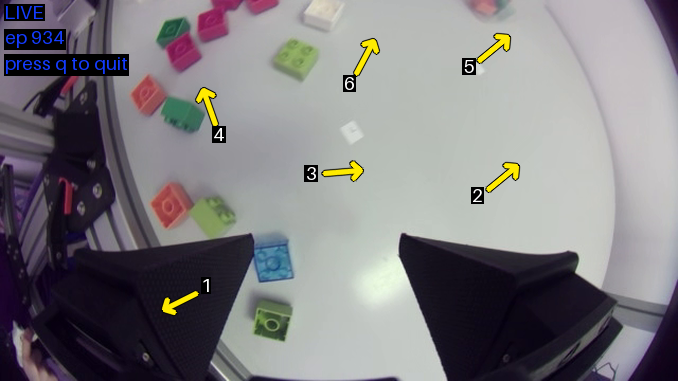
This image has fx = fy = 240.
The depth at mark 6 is 23.1 cm.
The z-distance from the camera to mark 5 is 25.5 cm.
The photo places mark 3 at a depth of 22.0 cm.
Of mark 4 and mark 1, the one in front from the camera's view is mark 1.
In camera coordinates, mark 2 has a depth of 23.8 cm.
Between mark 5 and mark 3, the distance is 33.9 cm.
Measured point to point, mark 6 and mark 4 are 18.8 cm apart.
